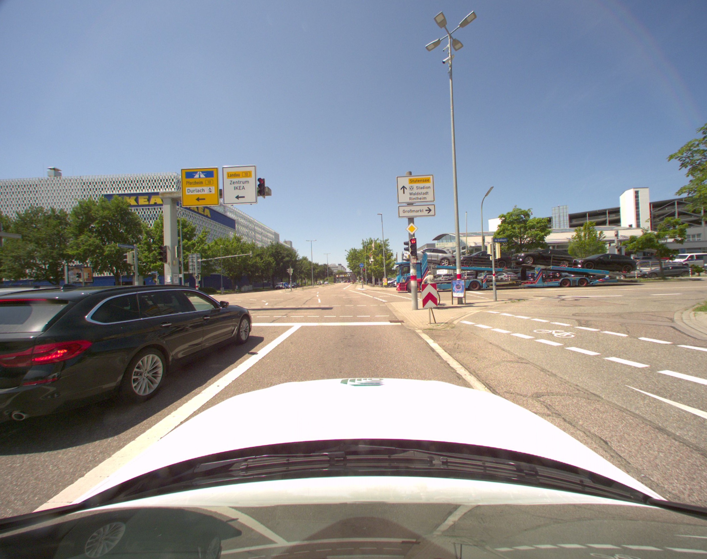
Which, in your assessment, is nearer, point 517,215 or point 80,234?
point 517,215

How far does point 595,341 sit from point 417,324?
13.9 ft

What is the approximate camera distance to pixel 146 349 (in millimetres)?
3445

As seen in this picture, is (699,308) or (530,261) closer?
(699,308)

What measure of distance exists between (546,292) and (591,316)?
11.5 meters

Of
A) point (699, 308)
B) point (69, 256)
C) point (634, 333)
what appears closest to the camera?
point (634, 333)

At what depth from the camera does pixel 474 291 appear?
74.9 ft

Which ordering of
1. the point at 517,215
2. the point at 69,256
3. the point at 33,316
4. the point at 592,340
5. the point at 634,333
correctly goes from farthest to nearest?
the point at 69,256 > the point at 517,215 > the point at 634,333 > the point at 592,340 > the point at 33,316

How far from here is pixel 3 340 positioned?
2.42 meters

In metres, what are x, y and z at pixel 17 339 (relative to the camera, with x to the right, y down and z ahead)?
(-3.17, 0.56, 2.45)

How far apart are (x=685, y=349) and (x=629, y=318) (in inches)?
148

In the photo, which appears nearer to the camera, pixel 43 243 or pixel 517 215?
pixel 517 215

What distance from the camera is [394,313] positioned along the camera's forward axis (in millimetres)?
11375

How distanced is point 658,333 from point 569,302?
6967 mm

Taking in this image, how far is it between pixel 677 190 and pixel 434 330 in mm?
12511

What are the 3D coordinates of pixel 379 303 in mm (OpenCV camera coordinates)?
(1227, 1479, 15216)

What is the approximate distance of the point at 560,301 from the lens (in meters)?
13.3

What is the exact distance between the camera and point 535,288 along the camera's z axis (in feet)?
77.5

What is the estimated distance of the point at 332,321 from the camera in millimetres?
9368

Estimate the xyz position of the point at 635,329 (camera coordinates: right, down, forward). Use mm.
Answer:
(7245, 1335, 6927)

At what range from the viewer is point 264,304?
16.7 m

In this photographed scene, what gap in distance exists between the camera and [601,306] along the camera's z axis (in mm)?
11051

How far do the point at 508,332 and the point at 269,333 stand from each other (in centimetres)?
653
